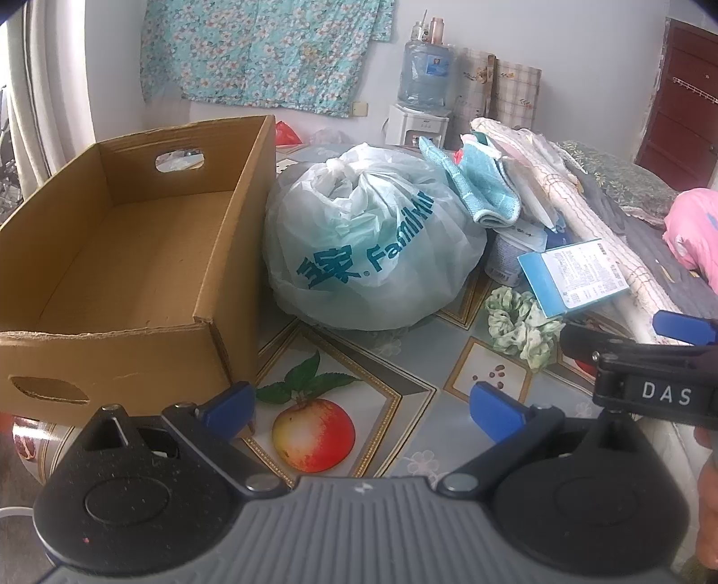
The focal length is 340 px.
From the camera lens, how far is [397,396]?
303 mm

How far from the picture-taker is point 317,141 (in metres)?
1.657

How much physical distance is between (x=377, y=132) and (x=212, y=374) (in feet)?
6.154

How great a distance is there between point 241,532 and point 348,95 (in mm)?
1913

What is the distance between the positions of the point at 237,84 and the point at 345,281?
173.1cm

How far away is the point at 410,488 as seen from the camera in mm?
60

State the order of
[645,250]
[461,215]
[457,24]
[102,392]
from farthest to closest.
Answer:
[457,24], [645,250], [461,215], [102,392]

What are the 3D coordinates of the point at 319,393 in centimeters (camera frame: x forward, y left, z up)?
(30.5, 4.3, -8.0)

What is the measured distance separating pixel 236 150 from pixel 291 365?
29.4 centimetres

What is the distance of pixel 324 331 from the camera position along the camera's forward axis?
0.355 m

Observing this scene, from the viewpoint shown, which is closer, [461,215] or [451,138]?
[461,215]

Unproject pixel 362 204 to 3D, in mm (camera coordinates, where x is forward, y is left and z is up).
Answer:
(268, 2, 85)

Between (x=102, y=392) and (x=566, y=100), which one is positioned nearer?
(x=102, y=392)

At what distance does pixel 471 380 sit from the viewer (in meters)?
0.317

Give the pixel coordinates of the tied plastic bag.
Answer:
(368,243)

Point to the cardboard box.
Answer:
(135, 252)

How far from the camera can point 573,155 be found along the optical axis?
592 millimetres

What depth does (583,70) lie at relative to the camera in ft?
4.415

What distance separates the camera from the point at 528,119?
4.956ft
